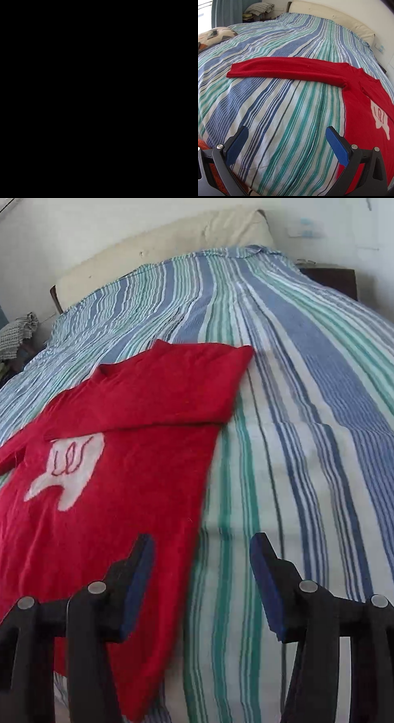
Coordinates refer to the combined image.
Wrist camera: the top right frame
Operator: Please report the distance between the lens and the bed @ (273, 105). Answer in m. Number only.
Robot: 0.162
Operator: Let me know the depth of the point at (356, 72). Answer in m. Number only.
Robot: 0.333
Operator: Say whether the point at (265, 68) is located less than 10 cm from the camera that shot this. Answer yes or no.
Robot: No.
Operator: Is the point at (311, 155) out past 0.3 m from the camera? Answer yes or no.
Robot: No.
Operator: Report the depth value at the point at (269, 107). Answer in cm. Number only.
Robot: 15.8
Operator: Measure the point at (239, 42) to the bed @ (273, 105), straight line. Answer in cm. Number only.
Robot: 38.8
